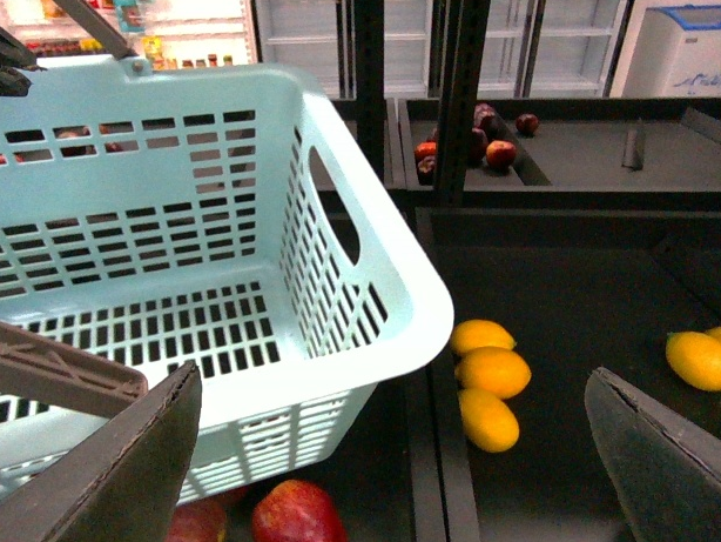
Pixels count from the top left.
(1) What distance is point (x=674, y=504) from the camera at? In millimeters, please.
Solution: Approx. 76 mm
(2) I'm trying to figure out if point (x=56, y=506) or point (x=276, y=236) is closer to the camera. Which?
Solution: Point (x=56, y=506)
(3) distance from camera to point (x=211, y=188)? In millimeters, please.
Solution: Approx. 401 mm
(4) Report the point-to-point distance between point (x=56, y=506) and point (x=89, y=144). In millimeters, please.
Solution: Approx. 348 mm
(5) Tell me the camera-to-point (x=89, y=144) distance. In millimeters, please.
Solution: Approx. 343 mm
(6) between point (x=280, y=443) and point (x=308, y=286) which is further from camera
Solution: Point (x=308, y=286)
